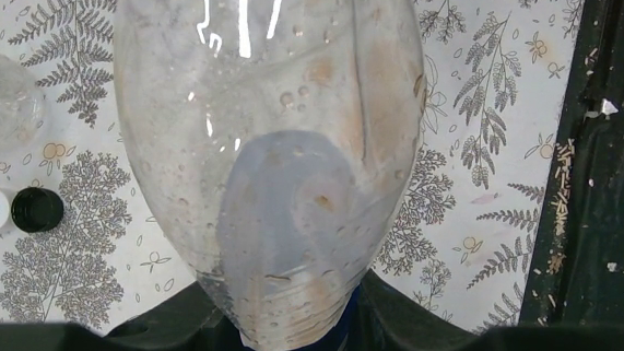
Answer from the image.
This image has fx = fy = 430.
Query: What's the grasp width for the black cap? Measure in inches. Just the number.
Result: 1.3
